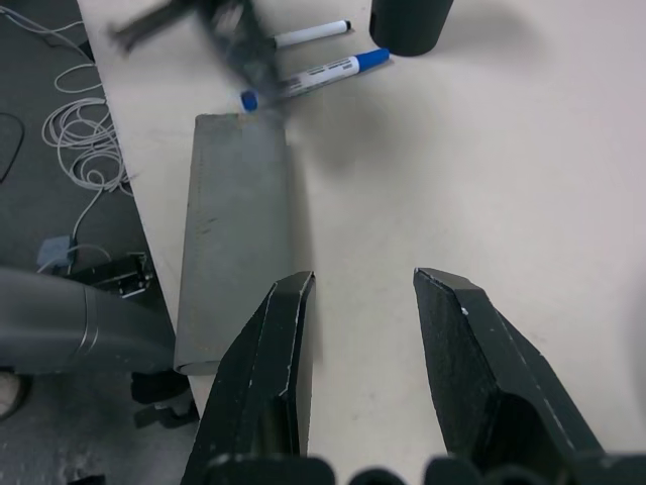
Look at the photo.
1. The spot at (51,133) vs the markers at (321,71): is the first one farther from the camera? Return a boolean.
true
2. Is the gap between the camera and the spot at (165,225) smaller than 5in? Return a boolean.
false
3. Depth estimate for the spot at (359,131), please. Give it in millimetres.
about 256mm
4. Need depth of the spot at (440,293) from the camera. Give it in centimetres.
about 8.3cm
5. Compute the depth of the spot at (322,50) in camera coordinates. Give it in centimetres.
about 29.7cm
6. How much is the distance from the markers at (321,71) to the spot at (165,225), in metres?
about 0.146m
